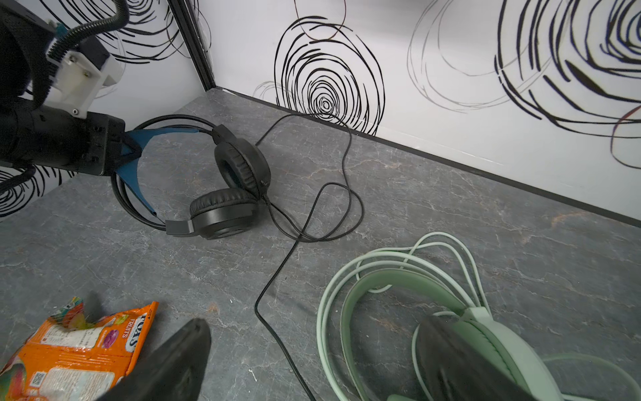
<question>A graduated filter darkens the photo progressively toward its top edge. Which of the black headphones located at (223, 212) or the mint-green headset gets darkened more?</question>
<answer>the black headphones</answer>
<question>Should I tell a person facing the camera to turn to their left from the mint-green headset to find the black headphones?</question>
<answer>no</answer>
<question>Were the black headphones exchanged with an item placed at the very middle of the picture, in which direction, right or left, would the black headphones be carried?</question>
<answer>right</answer>
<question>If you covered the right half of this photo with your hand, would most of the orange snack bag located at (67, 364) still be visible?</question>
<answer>yes</answer>
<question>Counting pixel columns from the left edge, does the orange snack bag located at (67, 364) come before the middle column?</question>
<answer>yes</answer>
